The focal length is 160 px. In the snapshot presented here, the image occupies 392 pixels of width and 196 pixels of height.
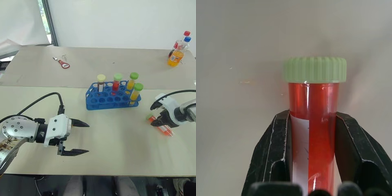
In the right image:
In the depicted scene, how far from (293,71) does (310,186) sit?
64 millimetres

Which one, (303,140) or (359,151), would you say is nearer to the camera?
(359,151)

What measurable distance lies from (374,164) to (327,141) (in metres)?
0.03

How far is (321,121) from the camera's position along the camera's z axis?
0.08 meters

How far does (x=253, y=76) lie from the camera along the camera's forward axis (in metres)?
0.11

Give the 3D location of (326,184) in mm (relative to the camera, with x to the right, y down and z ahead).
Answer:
(18, 49, 90)

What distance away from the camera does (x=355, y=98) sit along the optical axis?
0.11m

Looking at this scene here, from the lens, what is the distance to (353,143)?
2.54 inches

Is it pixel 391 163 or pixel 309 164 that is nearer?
pixel 391 163

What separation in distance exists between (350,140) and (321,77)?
3.1cm

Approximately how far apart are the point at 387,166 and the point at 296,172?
0.05 meters

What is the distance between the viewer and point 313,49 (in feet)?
0.35

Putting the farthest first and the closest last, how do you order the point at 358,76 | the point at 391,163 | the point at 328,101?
the point at 358,76 > the point at 328,101 > the point at 391,163

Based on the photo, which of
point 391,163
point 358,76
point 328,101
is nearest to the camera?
point 391,163

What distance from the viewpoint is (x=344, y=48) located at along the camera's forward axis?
107 millimetres

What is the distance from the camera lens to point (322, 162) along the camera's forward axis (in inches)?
3.37

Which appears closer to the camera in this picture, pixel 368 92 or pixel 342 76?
pixel 342 76

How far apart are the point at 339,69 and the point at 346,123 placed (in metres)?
0.03

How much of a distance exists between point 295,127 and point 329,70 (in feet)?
0.11

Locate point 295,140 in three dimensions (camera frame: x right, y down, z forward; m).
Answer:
(0.001, 0.023, 0.085)

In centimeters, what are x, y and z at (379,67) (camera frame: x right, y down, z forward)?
(5.8, -2.1, 10.8)

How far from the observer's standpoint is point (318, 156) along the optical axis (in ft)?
0.28

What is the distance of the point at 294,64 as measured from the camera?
0.256ft
